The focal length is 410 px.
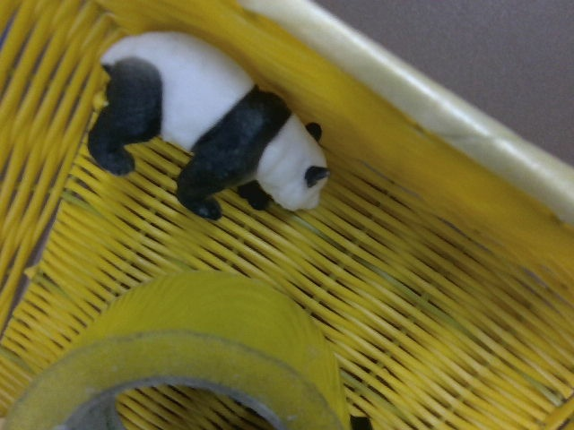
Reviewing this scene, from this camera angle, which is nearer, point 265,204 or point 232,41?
point 232,41

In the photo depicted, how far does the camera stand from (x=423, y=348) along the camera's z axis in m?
0.160

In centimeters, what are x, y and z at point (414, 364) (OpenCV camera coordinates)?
(5.0, 5.9, 16.2)

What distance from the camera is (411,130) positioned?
0.105 m

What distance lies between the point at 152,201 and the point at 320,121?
74mm

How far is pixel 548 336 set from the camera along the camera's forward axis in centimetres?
15.2

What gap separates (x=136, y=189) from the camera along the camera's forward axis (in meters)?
0.166

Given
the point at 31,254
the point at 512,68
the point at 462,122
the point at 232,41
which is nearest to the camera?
the point at 462,122

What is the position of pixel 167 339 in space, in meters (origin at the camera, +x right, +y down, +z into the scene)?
(-0.033, 0.035, 0.114)

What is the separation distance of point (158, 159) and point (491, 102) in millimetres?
126

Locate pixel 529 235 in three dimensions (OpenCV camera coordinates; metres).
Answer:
(0.073, 0.007, 0.125)

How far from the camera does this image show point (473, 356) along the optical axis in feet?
0.517

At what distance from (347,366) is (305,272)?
0.138ft

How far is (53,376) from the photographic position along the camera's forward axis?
117mm

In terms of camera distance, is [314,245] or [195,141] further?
[314,245]

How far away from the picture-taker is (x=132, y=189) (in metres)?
0.166

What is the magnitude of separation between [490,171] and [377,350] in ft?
0.299

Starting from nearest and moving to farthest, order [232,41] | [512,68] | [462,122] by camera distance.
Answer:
[462,122] → [232,41] → [512,68]

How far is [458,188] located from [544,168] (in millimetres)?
40

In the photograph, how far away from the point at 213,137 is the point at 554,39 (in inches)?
4.79

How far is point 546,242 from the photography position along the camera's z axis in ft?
0.397

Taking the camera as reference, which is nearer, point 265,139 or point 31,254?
point 265,139

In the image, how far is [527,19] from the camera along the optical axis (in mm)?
141
